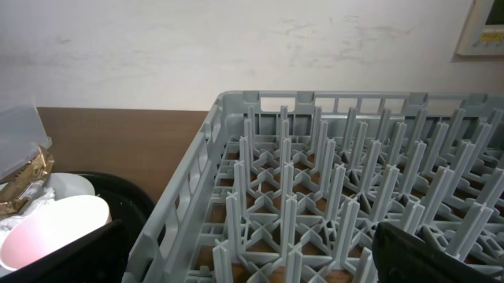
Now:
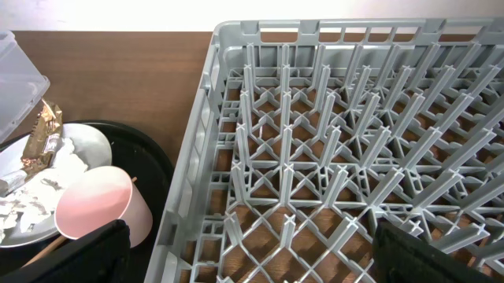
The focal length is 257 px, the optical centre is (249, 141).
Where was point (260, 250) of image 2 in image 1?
out of view
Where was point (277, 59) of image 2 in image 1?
[276, 127]
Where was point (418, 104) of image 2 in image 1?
[420, 152]
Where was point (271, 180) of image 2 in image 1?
[270, 233]
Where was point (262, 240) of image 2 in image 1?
out of view
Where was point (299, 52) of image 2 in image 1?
[297, 121]
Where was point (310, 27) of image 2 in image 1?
[306, 98]
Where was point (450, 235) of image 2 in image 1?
out of view
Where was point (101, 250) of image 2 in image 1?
on the gripper
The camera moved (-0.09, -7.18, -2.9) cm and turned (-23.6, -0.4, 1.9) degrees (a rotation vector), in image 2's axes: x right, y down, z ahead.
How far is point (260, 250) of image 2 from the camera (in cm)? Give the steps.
In image 1: out of view, so can't triangulate
Depth by eye: about 29.6 cm
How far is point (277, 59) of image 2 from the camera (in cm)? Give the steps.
In image 1: (276, 127)
Lens distortion: small
With the camera's turn undone = (276, 127) rotated by (23.6, 0.4, -1.9) degrees = (279, 11)
Parallax in y = 11 - 59 = -48 px
Pixels from centre = 11 - 141 = -130 px
Depth = (focal length * move down - pixels from centre * move ahead) / parallax = (257 * (-7.18) - (-130) * (-2.9)) / (-48) = (-1845.26 - 377) / (-48) = -2222.26 / (-48) = 46.3 cm
